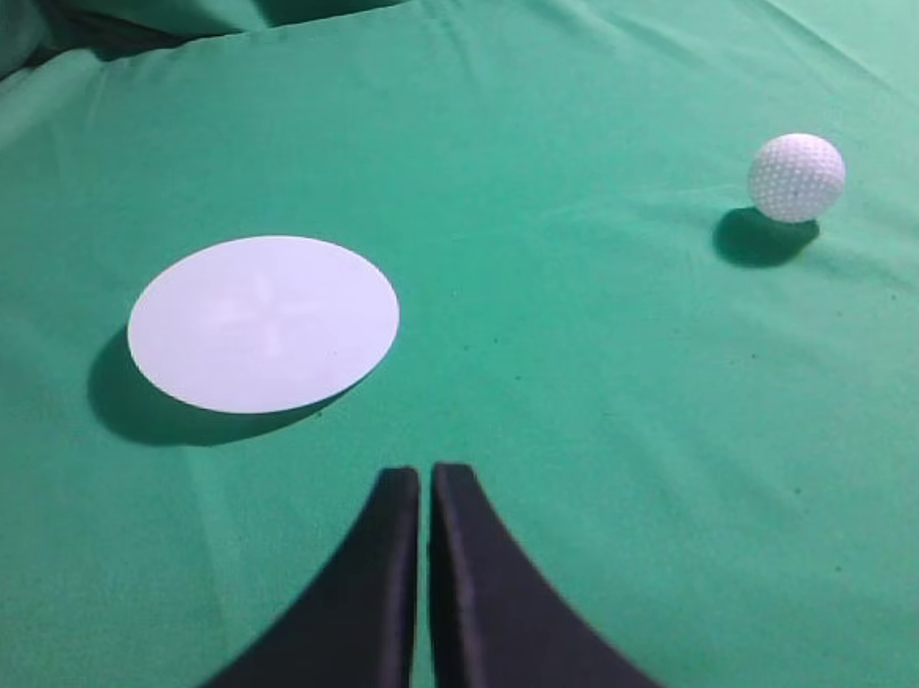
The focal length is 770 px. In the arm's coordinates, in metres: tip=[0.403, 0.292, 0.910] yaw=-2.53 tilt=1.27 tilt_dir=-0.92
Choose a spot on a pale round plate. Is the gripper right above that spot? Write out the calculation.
Pale round plate: pixel (264, 324)
Spot straight below the gripper: below the image
Error right in the image ≈ -0.085 m
Error up in the image ≈ 0.199 m
Image right, in the arm's axes = (cos(yaw), sin(yaw)) = (cos(-2.53), sin(-2.53)) = (-0.819, -0.574)
Image up, in the arm's axes = (-sin(yaw), cos(yaw)) = (0.574, -0.819)
Move = error right × image right + error up × image up = -0.085 × (-0.819, -0.574) + 0.199 × (0.574, -0.819) = (0.184, -0.114) m
New position = tip + move = (0.403, 0.292) + (0.184, -0.114) = (0.587, 0.178) m
Length of the move = √(0.184² + (-0.114)²) = 0.216 m
Lined up (within 0.02 m)? 0.216 ≥ 0.02, so no
